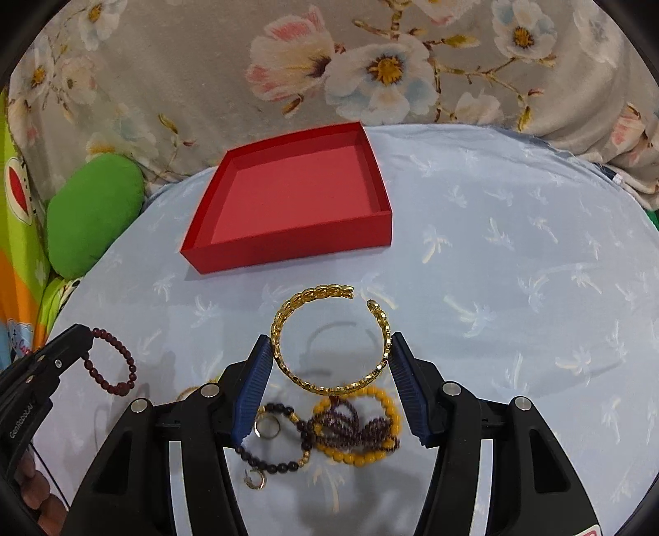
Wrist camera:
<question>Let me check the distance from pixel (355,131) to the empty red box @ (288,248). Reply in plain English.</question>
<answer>Measured in 3D, the distance from pixel (355,131) to the empty red box @ (288,248) is 10.2 in.</answer>
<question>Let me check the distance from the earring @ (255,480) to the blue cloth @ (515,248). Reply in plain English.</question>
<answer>Measured in 3D, the distance from the earring @ (255,480) to the blue cloth @ (515,248) is 13.4 in.</answer>
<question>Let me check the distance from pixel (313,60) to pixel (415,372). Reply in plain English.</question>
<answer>Measured in 3D, the distance from pixel (313,60) to pixel (415,372) is 19.8 in.</answer>
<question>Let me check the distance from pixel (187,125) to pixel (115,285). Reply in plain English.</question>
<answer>Measured in 3D, the distance from pixel (187,125) to pixel (115,285) is 14.6 in.</answer>
